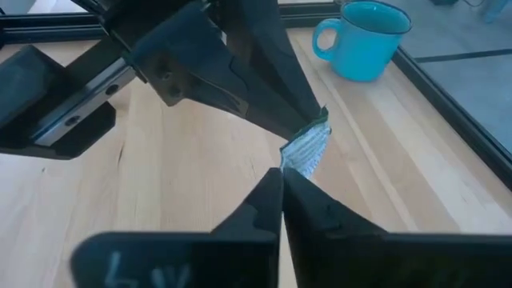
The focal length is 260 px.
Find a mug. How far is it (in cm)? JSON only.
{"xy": [378, 40], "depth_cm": 39.2}
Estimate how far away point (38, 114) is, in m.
0.10
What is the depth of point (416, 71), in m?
0.46
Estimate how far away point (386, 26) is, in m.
0.42
